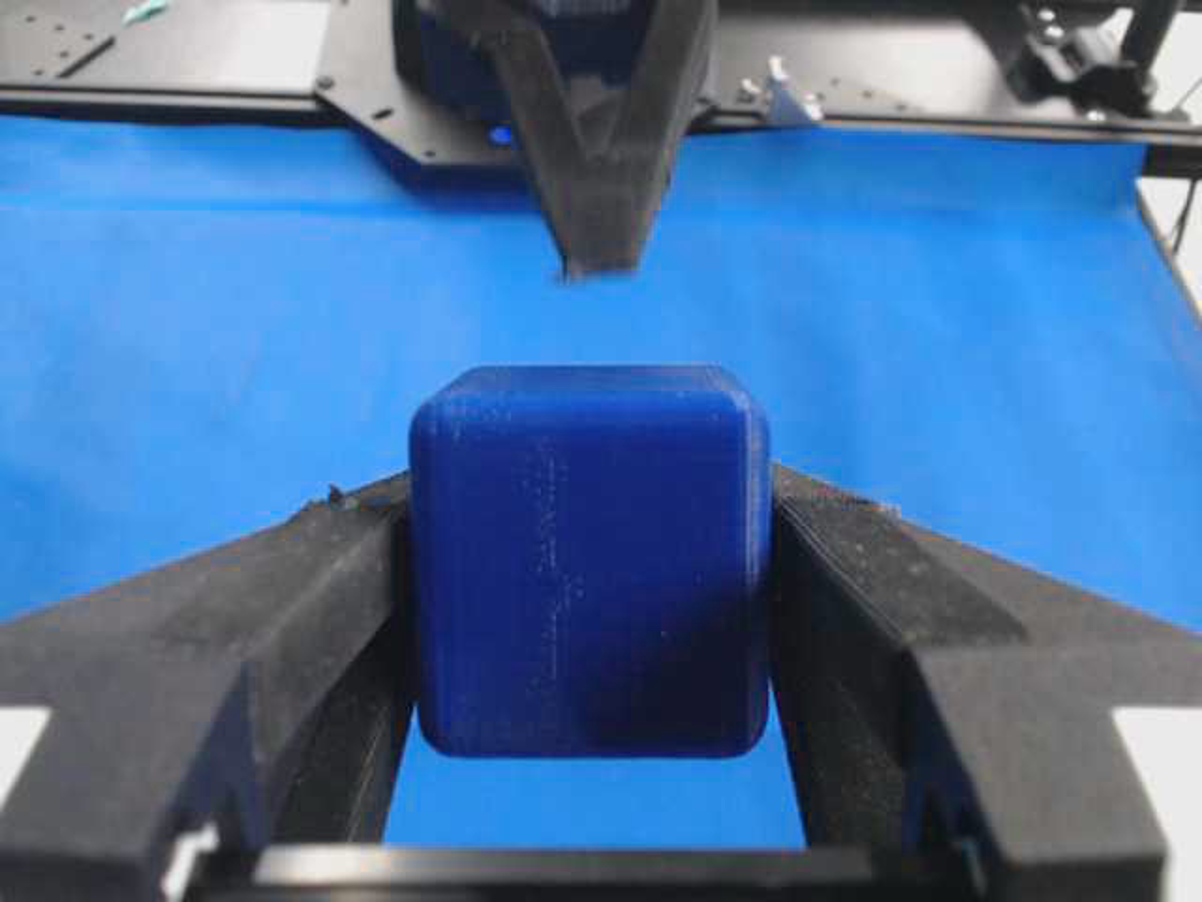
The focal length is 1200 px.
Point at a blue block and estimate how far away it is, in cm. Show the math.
Pixel: (594, 498)
Opposite edges: (416, 561), (767, 561)
Apparent size = 767 - 416 = 351 px
Real size ≈ 3.7 cm
Distance = focal length × real size / apparent size = 1200 × 3.7 / 351 = 12.6 cm
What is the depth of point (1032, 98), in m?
0.654
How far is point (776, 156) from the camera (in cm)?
57.7
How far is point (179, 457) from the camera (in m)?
0.458
